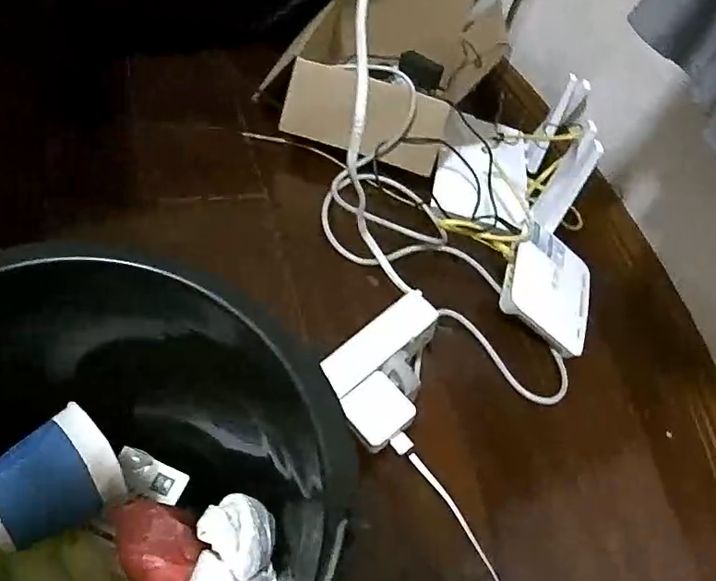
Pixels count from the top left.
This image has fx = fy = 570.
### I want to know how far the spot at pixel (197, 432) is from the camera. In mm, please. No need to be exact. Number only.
323

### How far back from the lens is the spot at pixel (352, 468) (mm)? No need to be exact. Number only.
207

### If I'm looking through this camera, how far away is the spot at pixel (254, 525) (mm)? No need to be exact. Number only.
245

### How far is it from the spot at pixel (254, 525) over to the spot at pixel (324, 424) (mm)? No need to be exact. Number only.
73

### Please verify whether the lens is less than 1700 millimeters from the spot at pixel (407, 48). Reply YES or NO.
YES

